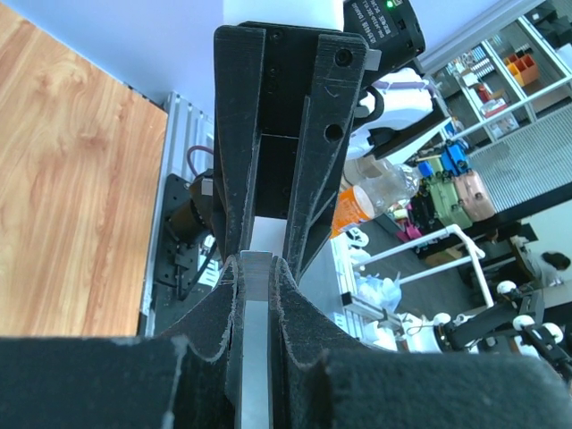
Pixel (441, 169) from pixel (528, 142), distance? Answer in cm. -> 81 centimetres
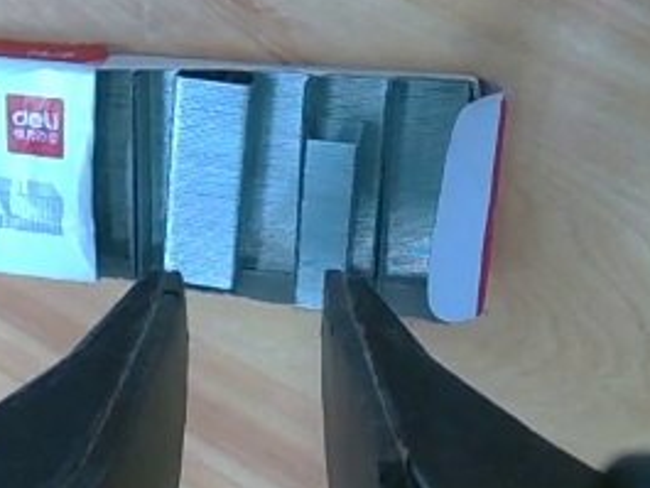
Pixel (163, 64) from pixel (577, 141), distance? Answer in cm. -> 7 centimetres
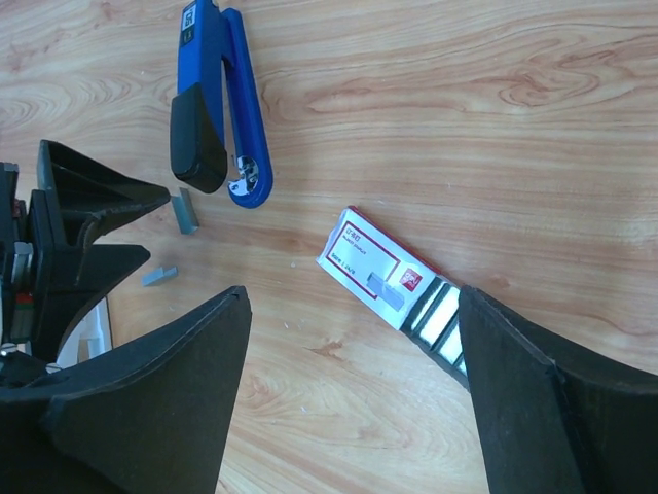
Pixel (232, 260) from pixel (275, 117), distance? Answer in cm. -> 11 centimetres
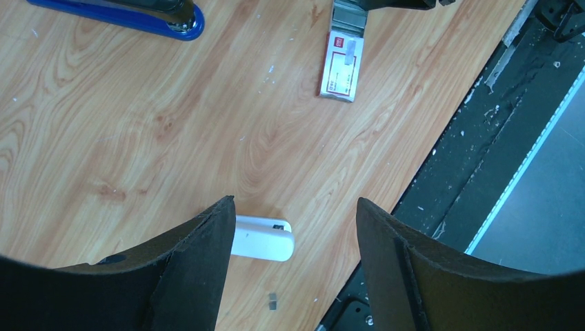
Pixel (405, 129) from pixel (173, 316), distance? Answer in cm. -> 33 centimetres
